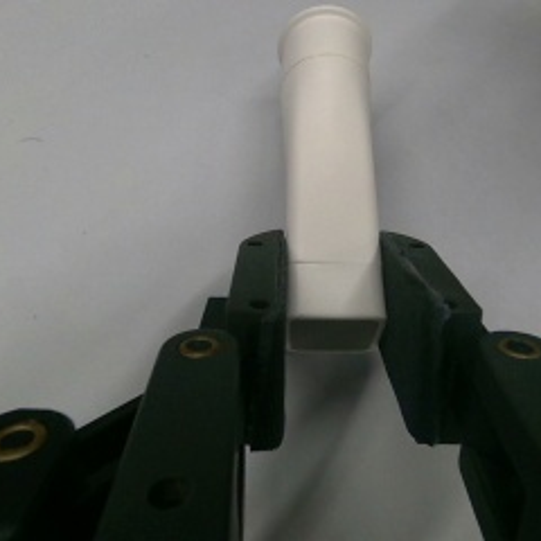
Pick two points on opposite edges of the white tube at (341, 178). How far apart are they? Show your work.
True size: about 1.7 cm
Edge pixels: (288, 180), (372, 178)
Apparent size = sqrt((372 - 288)^2 + (180 - 178)^2) = 84 px
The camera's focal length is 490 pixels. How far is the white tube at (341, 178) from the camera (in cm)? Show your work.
Depth = focal length * true size / apparent size = 490 * 1.7 / 84 = 9.9 cm
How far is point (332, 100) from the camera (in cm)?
10.6
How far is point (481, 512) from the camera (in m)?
0.068
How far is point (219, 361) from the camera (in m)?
0.068
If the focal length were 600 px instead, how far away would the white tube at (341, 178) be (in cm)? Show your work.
Depth = focal length * true size / apparent size = 600 * 1.7 / 84 = 12.1 cm
